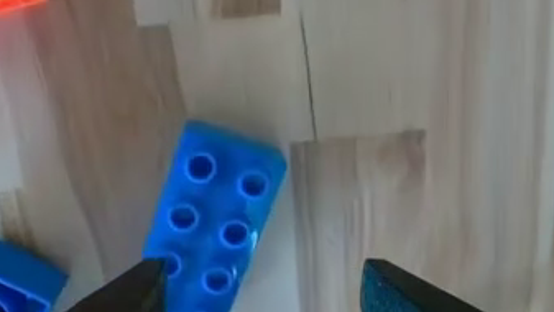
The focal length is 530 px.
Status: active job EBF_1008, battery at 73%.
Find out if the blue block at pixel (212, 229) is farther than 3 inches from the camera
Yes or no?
yes
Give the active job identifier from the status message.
EBF_1008
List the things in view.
Blue studded toy brick, another blue piece, orange-red object, wooden surface, gripper fingers
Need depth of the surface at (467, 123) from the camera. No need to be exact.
That's 7 inches.
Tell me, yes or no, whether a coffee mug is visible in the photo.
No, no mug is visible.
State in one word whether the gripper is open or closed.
Open
